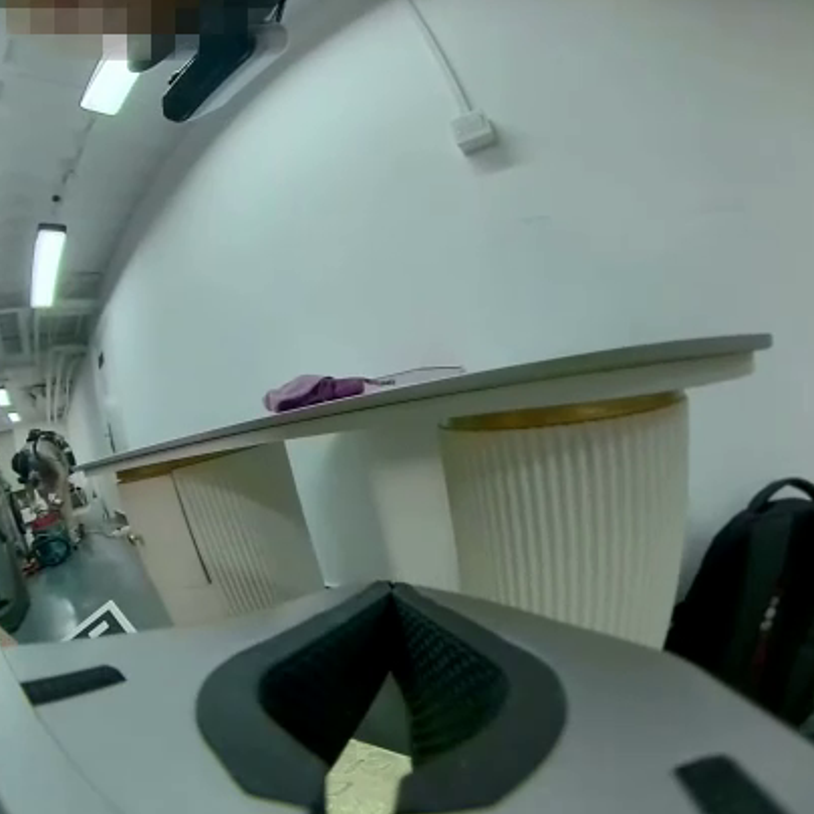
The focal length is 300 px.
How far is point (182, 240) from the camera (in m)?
1.072
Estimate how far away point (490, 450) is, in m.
0.240
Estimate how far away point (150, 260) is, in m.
1.268
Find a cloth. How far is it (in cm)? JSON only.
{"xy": [311, 389], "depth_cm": 37.5}
